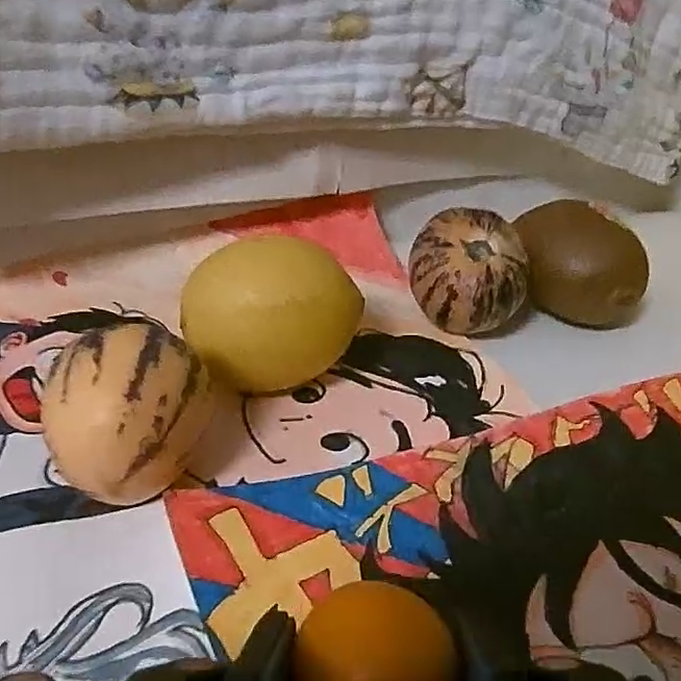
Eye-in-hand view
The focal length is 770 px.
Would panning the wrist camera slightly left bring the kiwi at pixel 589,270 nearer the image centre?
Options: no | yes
no

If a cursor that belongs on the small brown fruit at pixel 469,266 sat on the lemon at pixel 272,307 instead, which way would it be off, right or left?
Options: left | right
left

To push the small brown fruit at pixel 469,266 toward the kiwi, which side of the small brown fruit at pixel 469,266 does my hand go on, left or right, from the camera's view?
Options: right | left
left

